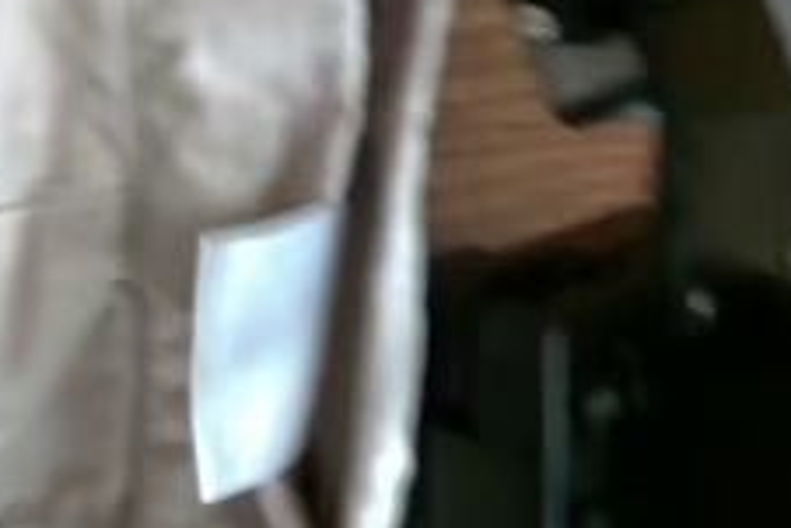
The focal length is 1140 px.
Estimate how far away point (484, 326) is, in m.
0.155
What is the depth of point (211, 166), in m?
0.216
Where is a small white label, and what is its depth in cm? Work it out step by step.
Location: (264, 354)
Edge pixels: (193, 344), (318, 358)
Span in the image = √((318 − 193)² + (358 − 344)²) = 126 px
Real span ≈ 2.2 cm
Depth = focal length × real span ÷ span in the image = 1140 × 2.2 ÷ 126 = 19.9 cm
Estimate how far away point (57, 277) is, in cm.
21.8
